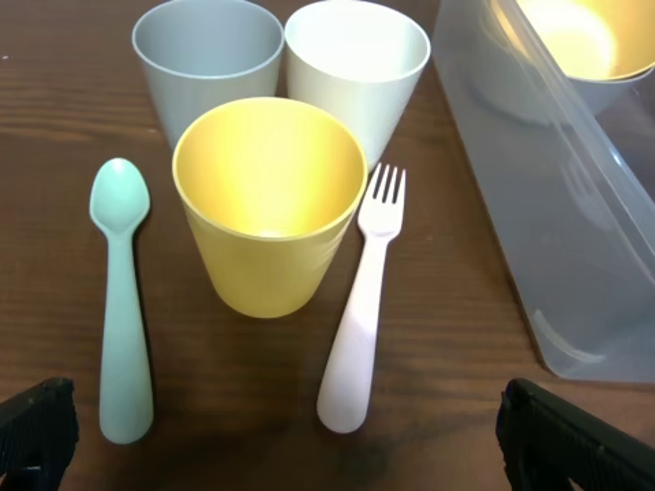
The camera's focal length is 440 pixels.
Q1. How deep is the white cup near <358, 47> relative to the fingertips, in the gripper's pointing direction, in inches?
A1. Around 8.4 in forward.

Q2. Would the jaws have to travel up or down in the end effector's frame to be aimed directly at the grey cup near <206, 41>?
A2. It's up.

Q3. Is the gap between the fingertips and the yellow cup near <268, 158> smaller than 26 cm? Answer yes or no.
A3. yes

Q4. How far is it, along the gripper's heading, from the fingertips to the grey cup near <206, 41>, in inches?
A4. 8.1 in more.

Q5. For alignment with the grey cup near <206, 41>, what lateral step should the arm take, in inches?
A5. Something like 1.7 in left.

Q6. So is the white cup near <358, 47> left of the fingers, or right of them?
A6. right

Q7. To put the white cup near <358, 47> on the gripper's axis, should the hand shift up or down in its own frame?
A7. The gripper should go up.

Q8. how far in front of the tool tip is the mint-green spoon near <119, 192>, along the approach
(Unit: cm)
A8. Roughly 16.7 cm ahead of the tips.

